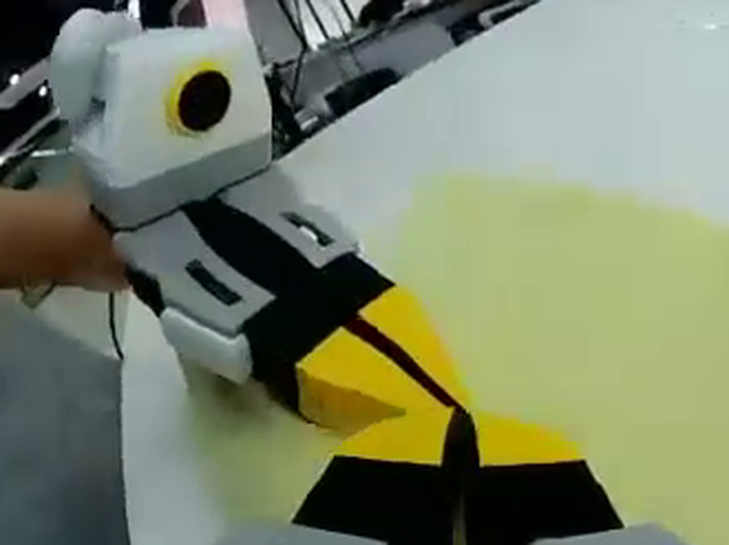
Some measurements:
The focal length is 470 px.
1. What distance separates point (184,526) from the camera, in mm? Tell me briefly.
Roughly 182mm from the viewpoint.
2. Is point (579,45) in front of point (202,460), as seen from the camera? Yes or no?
No.
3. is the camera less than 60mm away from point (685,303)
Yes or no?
No.
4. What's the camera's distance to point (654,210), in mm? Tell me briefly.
The depth is 180mm.
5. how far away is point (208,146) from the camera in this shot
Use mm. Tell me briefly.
Around 160mm.
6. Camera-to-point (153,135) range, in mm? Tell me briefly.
About 145mm.
